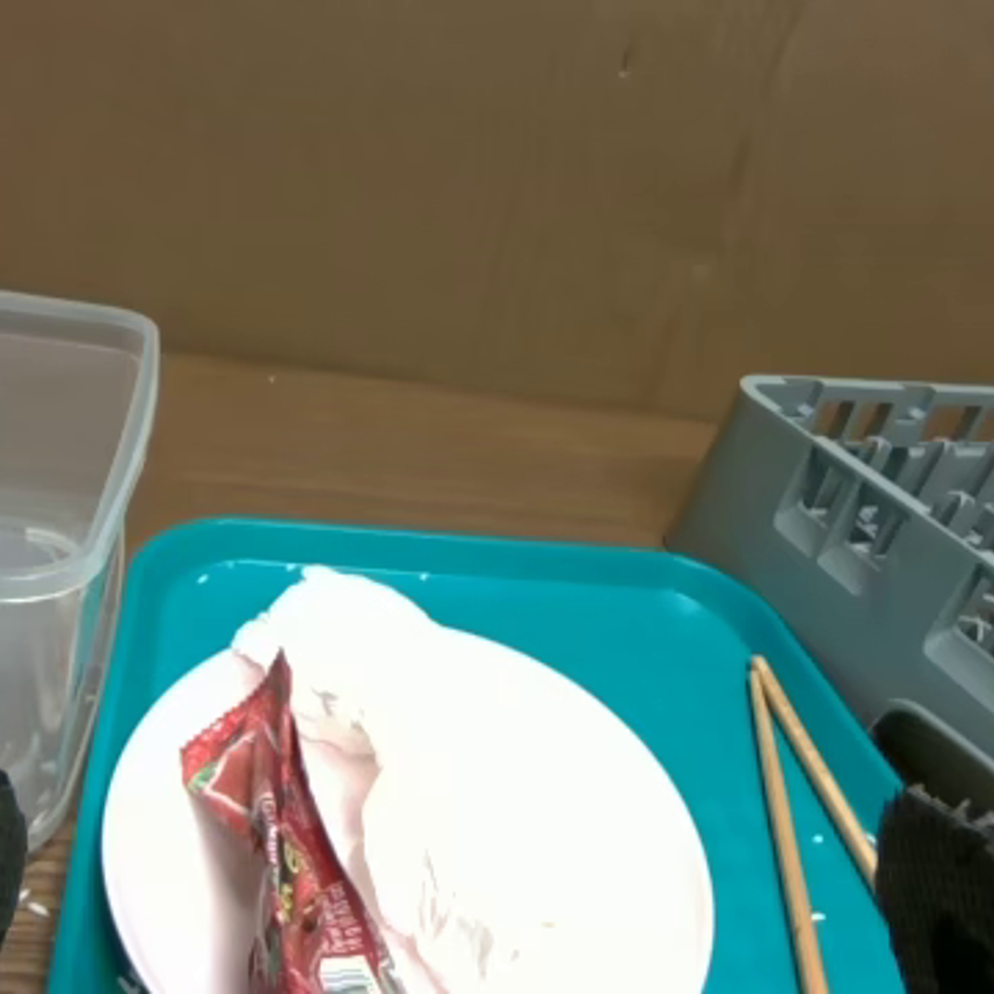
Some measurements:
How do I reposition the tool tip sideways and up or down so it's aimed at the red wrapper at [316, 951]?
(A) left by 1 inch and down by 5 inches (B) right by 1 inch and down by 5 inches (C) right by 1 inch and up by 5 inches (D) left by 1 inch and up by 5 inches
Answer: A
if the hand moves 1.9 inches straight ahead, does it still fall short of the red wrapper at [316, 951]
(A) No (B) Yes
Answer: B
